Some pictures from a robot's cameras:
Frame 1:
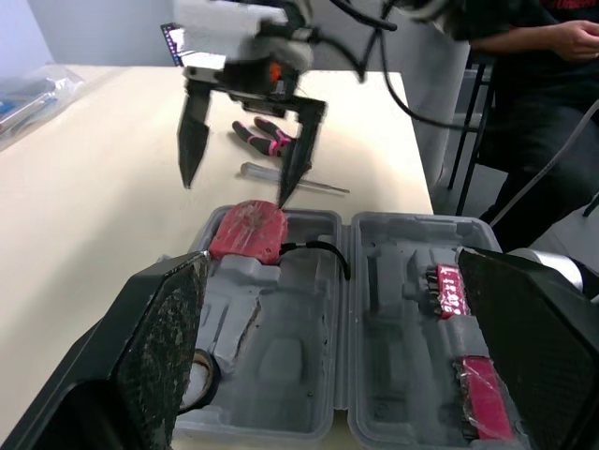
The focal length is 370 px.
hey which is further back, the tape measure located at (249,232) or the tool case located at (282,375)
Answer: The tape measure
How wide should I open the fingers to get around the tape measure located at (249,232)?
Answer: 0.059 m
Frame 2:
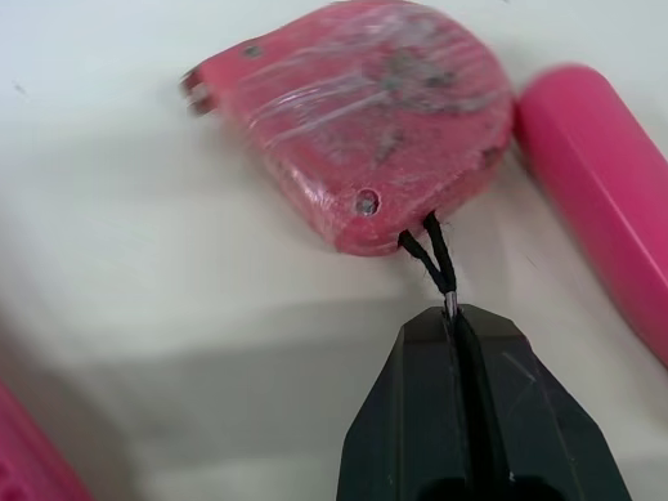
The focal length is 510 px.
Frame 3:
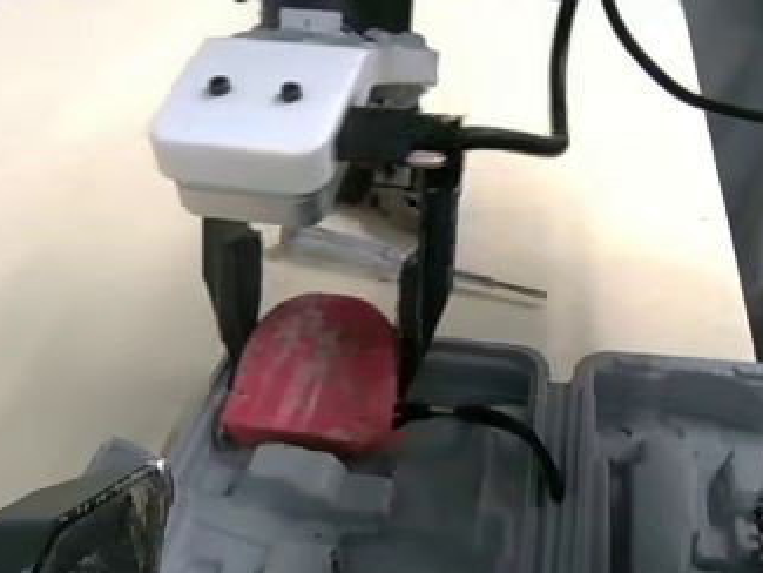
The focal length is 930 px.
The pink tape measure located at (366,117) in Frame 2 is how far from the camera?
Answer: 0.101 m
